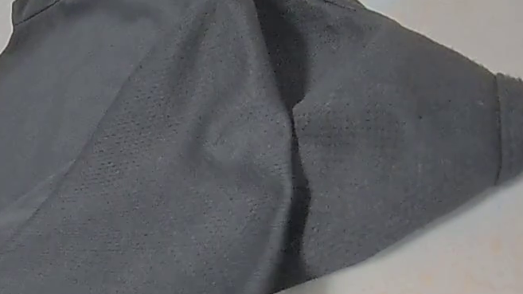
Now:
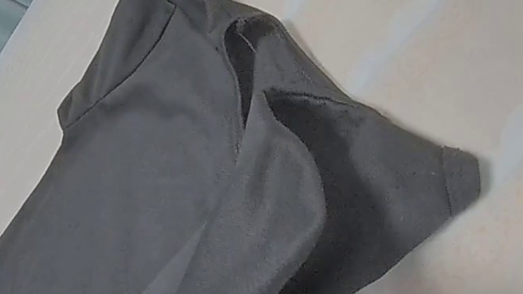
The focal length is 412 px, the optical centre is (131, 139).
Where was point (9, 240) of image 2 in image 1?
out of view
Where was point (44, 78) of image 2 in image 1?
out of view
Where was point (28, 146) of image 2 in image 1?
out of view
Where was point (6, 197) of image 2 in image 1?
out of view
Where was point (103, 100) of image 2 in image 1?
out of view
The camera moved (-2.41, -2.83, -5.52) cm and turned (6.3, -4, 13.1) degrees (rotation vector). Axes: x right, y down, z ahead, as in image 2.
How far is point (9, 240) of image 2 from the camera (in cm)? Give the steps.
In image 1: out of view, so can't triangulate
Estimated depth ≈ 49.1 cm
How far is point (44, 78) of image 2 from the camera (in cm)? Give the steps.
In image 1: out of view, so can't triangulate
Estimated depth ≈ 69.7 cm
